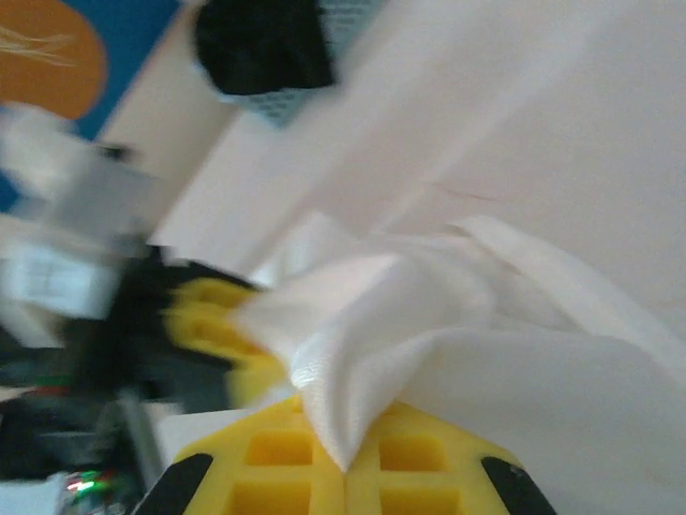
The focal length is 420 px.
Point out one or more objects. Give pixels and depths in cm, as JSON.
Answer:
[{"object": "garment", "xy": [263, 43], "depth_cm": 48.3}]

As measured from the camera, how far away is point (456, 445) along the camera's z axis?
0.07m

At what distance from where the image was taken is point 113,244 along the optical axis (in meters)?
0.14

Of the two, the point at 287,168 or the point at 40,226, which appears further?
the point at 287,168

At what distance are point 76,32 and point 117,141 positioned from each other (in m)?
0.15

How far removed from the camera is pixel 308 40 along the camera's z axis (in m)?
0.48

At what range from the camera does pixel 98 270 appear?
138mm

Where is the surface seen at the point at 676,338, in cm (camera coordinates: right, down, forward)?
(18.8, 4.5, 23.3)

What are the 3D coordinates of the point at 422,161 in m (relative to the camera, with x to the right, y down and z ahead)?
(0.077, -0.091, 0.397)

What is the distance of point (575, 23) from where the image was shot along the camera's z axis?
0.35m

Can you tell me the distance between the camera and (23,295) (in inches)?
5.98

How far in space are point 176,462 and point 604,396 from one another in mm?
226

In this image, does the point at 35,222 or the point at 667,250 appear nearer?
the point at 35,222

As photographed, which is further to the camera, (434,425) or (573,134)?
(573,134)

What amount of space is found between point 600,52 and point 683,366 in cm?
24.2

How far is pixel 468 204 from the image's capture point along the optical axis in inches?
13.71

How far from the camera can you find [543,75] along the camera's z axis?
34.9 centimetres

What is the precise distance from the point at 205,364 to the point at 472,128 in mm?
311
